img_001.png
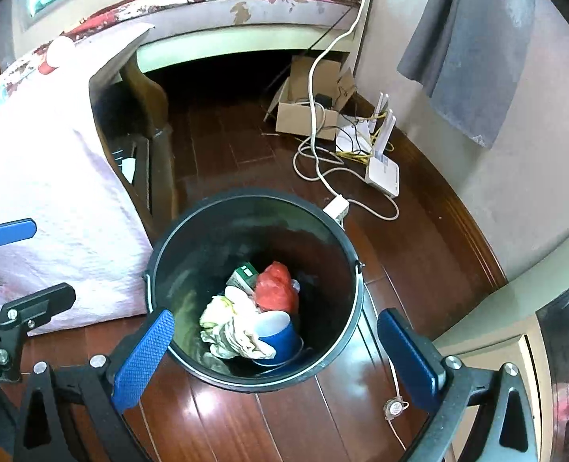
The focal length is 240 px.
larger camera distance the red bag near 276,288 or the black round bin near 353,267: The red bag
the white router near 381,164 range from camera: 66.8 centimetres
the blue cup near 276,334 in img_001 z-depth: 31.9 centimetres
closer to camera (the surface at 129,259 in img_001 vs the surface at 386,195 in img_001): The surface at 129,259 in img_001
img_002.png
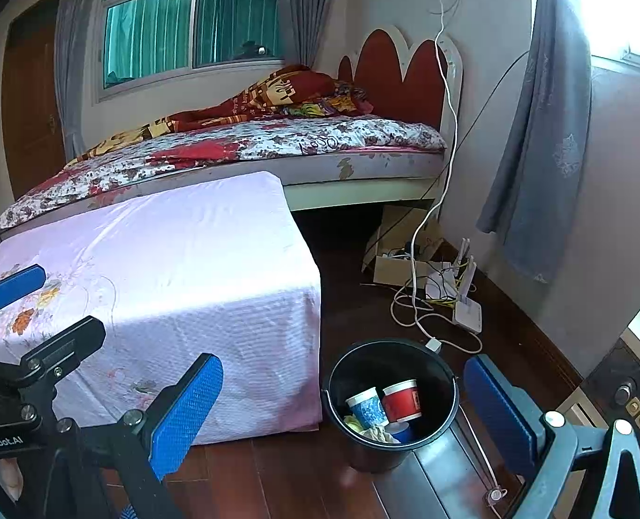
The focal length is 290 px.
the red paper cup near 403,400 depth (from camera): 50.5 centimetres
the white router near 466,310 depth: 88.0 centimetres
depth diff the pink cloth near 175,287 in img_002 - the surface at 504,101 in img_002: -34.0 centimetres
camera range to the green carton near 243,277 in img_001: 41.4 centimetres
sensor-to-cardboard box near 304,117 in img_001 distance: 70.7 centimetres
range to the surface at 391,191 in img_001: 63.9 centimetres
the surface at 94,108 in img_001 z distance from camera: 13.2 centimetres
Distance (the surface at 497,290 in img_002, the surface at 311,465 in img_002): 86.3 centimetres
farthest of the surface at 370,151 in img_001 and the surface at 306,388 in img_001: The surface at 370,151 in img_001
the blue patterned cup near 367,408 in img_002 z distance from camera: 50.5 centimetres
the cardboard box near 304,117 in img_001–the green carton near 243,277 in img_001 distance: 54.6 centimetres
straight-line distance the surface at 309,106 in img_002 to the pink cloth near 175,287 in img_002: 143.0 centimetres
